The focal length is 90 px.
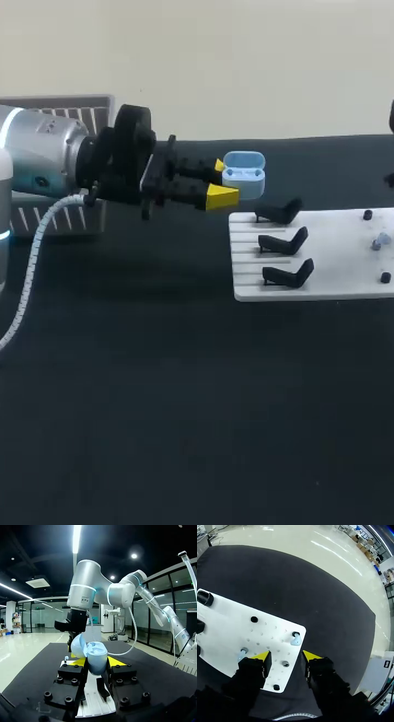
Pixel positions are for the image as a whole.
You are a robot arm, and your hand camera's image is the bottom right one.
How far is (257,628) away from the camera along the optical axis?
0.149 m

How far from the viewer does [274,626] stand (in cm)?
15.8

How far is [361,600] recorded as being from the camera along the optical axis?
0.264 metres

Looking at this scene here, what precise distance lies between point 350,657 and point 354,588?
0.820ft

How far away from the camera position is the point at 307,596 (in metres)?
0.190

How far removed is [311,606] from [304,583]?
2.28 inches

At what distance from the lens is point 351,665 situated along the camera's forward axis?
0.221 metres

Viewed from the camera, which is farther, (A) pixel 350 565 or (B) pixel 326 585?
(A) pixel 350 565

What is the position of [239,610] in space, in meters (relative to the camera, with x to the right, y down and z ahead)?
(-0.107, -0.024, 0.140)

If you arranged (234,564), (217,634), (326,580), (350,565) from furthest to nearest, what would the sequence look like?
(350,565), (326,580), (234,564), (217,634)

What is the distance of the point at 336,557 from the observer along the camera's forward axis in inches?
10.24

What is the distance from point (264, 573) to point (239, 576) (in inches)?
2.37

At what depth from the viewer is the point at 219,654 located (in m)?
0.118

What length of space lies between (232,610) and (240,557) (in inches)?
6.20

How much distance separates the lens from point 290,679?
162 millimetres

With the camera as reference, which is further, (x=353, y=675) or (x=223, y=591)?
(x=353, y=675)

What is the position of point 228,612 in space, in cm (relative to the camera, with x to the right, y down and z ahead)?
(-13.1, -2.0, 13.3)

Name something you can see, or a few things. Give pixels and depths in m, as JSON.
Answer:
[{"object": "white pegged board", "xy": [224, 628], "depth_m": 0.128}]
